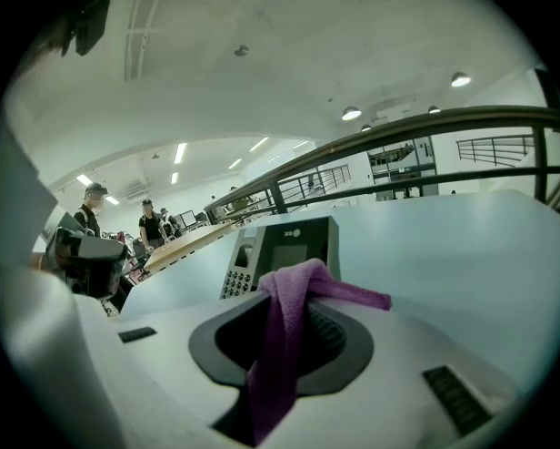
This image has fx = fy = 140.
Q1. Measure how far pixel (366, 168) and pixel (215, 296) are from each other. Measure in cm. Reply in plain English.
A1. I get 708.4 cm.

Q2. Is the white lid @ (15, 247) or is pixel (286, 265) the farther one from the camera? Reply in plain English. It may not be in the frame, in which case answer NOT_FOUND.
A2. NOT_FOUND

